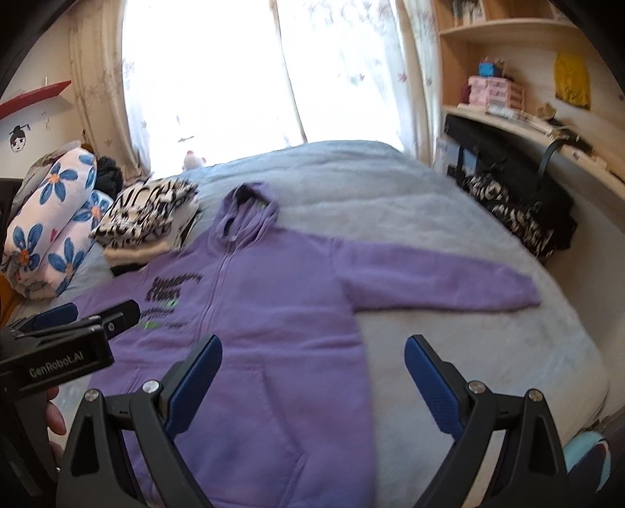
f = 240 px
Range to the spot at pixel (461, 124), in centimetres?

85.2 cm

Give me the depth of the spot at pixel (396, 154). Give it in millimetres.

998 mm

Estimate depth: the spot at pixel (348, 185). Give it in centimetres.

75.7 cm

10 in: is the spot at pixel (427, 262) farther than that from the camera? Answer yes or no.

Yes

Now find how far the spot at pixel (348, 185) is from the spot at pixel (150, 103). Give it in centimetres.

143.5 cm

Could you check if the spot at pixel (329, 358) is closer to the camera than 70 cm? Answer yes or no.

Yes

